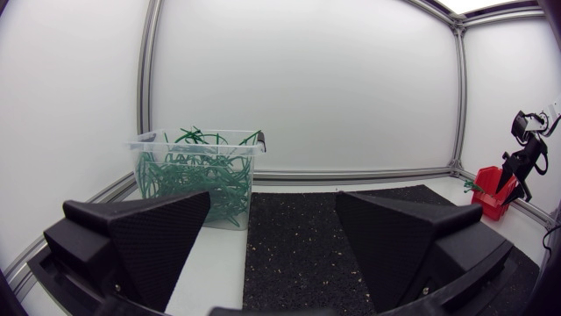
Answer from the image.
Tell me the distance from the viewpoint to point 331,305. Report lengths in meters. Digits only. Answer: 0.179
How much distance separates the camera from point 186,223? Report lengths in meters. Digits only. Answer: 0.077
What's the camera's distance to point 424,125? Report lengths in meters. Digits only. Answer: 0.651
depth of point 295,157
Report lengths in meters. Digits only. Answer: 0.643
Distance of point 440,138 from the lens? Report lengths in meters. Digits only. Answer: 0.668
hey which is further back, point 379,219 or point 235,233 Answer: point 235,233
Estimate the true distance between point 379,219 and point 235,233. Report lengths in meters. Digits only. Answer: 0.339
